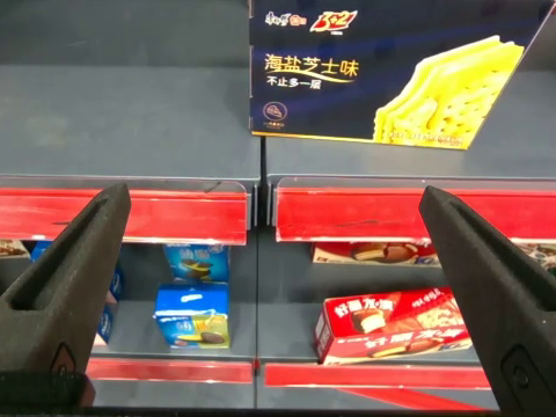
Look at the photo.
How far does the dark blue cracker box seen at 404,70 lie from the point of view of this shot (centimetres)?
23.6 centimetres.
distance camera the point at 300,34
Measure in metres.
0.222 metres.
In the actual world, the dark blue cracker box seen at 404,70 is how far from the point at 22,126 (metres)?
0.284 metres.
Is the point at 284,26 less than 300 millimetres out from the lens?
Yes.
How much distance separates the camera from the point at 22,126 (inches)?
11.2 inches.
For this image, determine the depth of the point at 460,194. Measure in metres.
0.263 metres.
